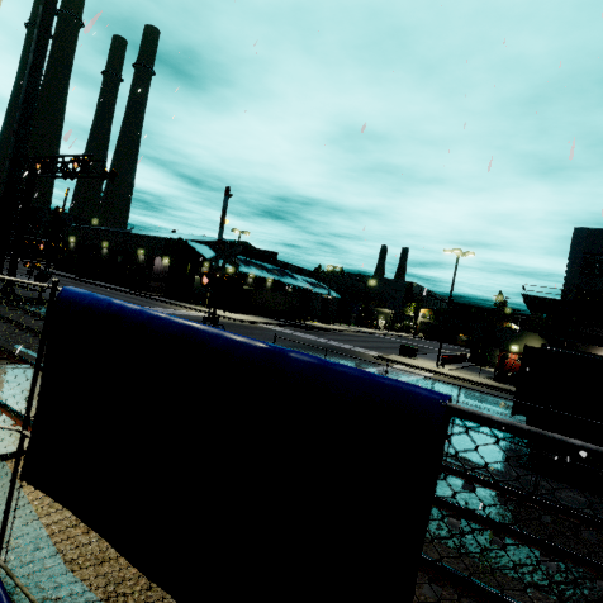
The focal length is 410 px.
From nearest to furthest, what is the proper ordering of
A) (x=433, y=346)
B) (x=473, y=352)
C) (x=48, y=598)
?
1. (x=48, y=598)
2. (x=473, y=352)
3. (x=433, y=346)

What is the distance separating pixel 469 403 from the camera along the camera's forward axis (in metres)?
21.7

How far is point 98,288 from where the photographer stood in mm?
50708

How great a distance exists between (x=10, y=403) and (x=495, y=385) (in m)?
29.6

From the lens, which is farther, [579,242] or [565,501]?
[579,242]

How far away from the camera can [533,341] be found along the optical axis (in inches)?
1785

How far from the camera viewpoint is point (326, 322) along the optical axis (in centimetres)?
6761

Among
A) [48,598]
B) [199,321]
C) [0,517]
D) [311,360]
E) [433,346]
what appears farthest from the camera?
[433,346]

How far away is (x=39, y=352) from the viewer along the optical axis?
4.38 meters

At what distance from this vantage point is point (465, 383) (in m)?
30.0

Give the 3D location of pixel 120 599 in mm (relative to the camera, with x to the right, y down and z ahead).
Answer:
(-1926, 3182, 4389)

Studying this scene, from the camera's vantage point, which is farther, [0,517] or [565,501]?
[565,501]

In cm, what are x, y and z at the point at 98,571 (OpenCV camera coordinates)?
(-233, 310, 471)

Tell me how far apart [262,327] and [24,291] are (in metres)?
20.9

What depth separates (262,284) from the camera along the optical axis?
6743 centimetres

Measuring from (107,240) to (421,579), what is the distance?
65.5 metres

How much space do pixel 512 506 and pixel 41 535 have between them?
28.3 feet

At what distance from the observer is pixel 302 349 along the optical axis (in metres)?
30.7

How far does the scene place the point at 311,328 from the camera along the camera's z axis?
5472 cm

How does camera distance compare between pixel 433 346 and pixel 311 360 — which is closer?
pixel 311 360

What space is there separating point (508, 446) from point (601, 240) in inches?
1201

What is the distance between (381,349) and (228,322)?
17298mm

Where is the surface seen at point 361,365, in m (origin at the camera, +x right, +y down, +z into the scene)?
(4.17, 4.43, 28.21)
